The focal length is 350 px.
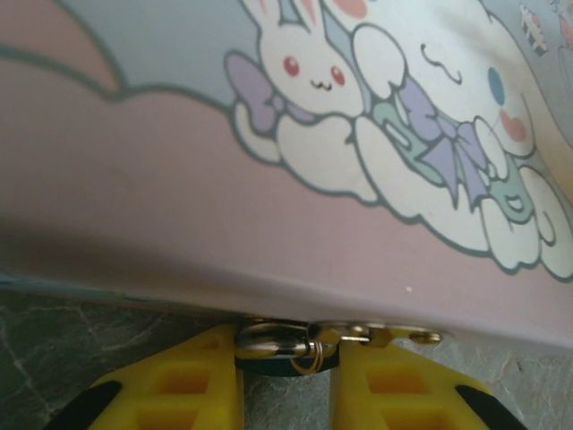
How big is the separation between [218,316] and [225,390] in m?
0.035

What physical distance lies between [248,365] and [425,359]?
3.8 centimetres

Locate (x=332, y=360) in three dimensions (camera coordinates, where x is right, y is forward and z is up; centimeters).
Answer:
(1.1, 8.0, -3.3)

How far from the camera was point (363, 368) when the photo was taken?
0.070 meters

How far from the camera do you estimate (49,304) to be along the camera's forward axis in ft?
0.261

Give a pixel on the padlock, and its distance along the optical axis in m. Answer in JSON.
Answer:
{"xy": [268, 340], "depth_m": 0.073}

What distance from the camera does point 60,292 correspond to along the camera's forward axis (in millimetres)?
79

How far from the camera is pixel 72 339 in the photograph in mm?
80

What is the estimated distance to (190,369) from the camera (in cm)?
7.2

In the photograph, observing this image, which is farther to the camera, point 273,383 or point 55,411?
point 273,383

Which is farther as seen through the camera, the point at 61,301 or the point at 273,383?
the point at 273,383

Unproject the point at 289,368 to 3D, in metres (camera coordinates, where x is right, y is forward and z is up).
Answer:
(0.002, 0.078, -0.034)

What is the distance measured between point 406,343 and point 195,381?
0.098 m

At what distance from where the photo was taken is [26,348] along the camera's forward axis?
7.5cm

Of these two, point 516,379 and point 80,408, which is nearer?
point 80,408

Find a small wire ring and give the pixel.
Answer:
(312, 356)

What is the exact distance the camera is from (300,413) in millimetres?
107

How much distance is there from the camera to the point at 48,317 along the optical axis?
79mm
